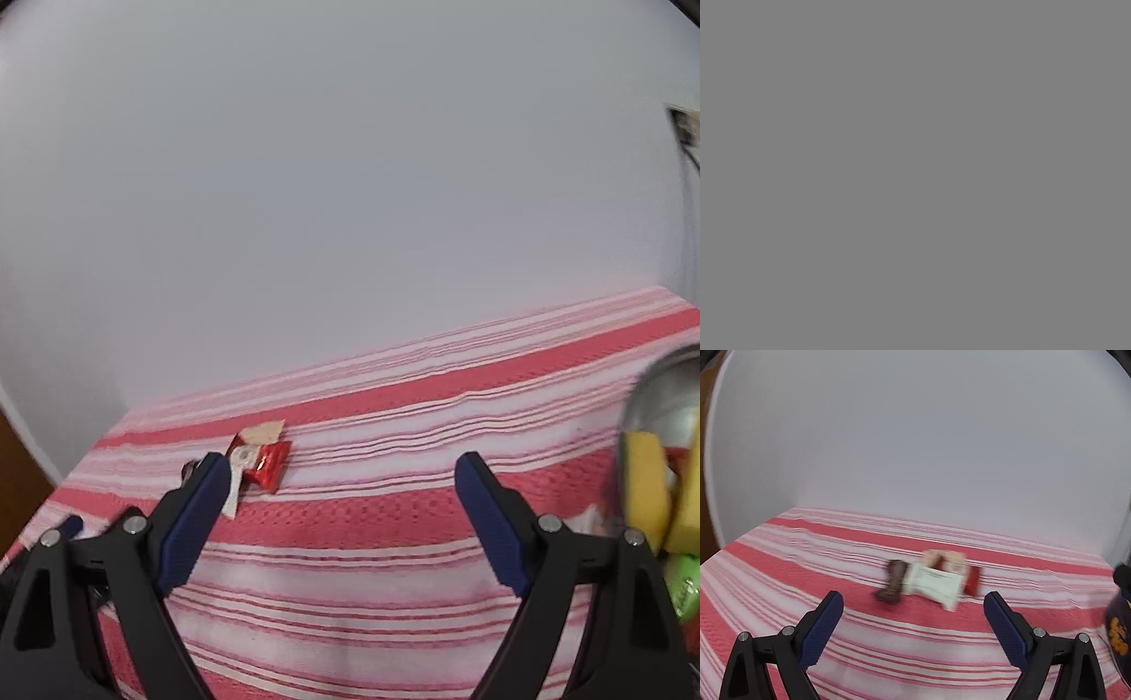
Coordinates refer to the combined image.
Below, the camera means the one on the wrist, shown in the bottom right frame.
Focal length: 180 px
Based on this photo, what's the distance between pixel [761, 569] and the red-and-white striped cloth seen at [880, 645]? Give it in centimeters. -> 26.2 centimeters
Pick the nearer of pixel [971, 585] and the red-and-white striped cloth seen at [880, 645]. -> the red-and-white striped cloth seen at [880, 645]
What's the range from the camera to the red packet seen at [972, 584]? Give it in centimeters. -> 26.0 centimeters
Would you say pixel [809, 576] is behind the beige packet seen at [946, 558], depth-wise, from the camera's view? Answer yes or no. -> no
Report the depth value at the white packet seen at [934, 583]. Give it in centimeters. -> 24.7 centimeters
